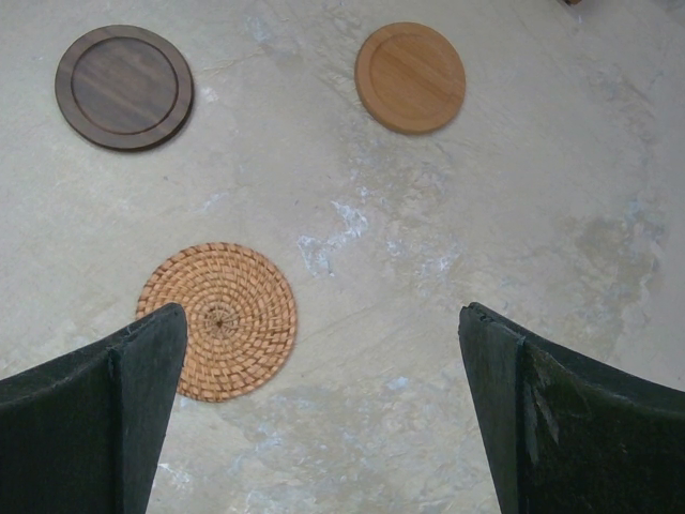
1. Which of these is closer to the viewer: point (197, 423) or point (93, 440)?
point (93, 440)
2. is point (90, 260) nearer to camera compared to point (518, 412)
no
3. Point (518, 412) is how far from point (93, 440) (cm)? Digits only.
9.0
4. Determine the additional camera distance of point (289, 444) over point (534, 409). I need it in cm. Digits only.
22.2
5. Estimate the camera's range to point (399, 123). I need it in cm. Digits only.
35.8
